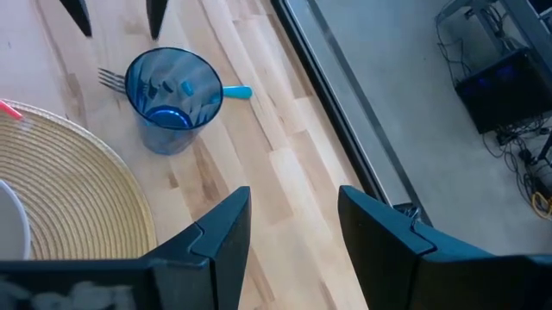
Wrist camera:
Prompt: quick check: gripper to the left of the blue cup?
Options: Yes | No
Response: No

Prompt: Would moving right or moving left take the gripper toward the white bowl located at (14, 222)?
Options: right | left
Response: left

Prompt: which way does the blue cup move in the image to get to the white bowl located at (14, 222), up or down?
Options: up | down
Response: down

